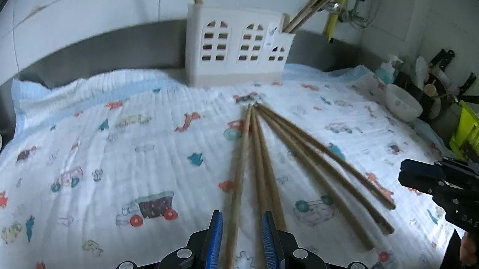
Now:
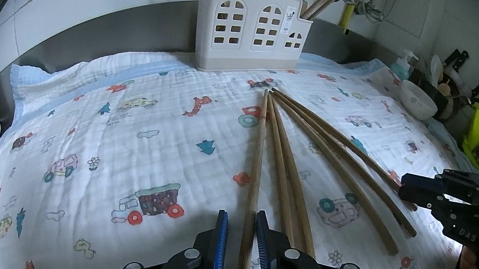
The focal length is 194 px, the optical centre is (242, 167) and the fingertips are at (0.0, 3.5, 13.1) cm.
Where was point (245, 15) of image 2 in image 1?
[230, 33]
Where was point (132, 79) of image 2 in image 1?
[128, 96]
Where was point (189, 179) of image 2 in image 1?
[181, 187]
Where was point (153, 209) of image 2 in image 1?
[151, 213]
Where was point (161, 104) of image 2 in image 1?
[155, 120]
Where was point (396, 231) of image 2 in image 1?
[373, 229]
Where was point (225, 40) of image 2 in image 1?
[212, 57]
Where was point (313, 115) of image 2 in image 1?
[293, 125]
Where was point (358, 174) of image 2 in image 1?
[335, 177]
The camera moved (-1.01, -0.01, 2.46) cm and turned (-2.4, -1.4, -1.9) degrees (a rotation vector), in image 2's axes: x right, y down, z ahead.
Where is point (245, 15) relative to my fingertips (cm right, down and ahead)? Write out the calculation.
Same point in image 1: (230, 33)
Lens distortion: too large to triangulate
Depth by eye ≈ 20.9 cm
Right of the camera ≈ 0.5 cm
Down from the camera ≈ -21.3 cm
Offset = (right, down, depth) - fingertips = (0.5, -21.3, 20.9) - (0.0, 3.5, 13.1) = (0.5, -24.8, 7.8) cm
Is that point where the fingertips would close? no
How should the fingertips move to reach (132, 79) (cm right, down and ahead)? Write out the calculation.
Same point in image 1: (128, 96)
Lens distortion: too large to triangulate
Depth by eye ≈ 23.7 cm
Right of the camera ≈ -16.6 cm
Down from the camera ≈ -13.4 cm
Offset = (right, down, depth) - fingertips = (-16.6, -13.4, 23.7) - (0.0, 3.5, 13.1) = (-16.6, -16.9, 10.6) cm
Is that point where the fingertips would close? no
